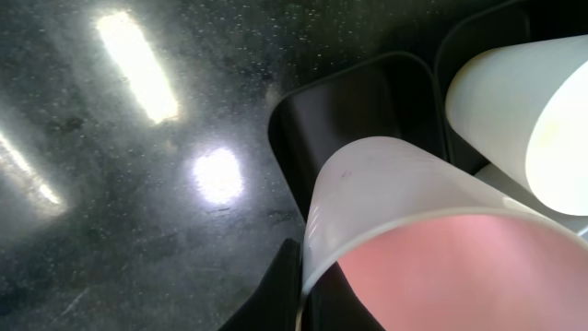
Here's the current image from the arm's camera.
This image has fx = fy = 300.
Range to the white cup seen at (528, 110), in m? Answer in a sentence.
The z-distance from the camera to the white cup seen at (528, 110) is 0.131 m.
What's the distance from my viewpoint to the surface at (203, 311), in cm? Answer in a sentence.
The surface at (203, 311) lies at roughly 25.1 cm from the camera.
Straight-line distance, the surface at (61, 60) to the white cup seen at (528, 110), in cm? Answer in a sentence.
distance from the surface at (61, 60) to the white cup seen at (528, 110) is roughly 24.0 cm
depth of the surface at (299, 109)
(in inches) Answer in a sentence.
Looking through the camera, the surface at (299, 109) is about 7.5 in away.
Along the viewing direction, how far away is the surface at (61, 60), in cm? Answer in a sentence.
The range from the camera to the surface at (61, 60) is 16.6 cm.
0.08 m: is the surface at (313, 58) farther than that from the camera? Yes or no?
Yes
